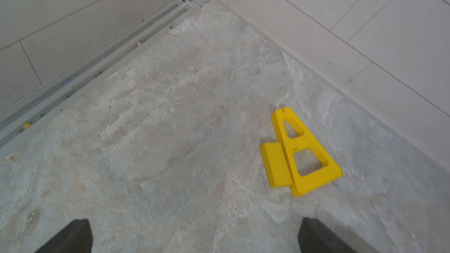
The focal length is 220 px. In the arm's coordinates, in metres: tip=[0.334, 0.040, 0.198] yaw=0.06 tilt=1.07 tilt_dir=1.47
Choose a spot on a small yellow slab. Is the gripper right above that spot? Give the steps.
Small yellow slab: pixel (283, 174)
Going straight down, the gripper lands at: (147, 244)
Offset right in the picture ≈ 0.178 m
Offset up in the picture ≈ 0.080 m
Picture right, in the arm's axes = (cos(yaw), sin(yaw)) = (cos(0.06), sin(0.06)) = (0.998, 0.060)
Picture up, in the arm's axes = (-sin(yaw), cos(yaw)) = (-0.060, 0.998)
Move = offset right × picture right + offset up × picture up = 0.178 × (0.998, 0.060) + 0.080 × (-0.060, 0.998) = (0.173, 0.091) m
Goal = tip + move = (0.334, 0.040) + (0.173, 0.091) = (0.507, 0.131) m
Length of the move = √(0.173² + 0.091²) = 0.195 m
Lined up (within 0.02 m)? 0.195 ≥ 0.02, so no
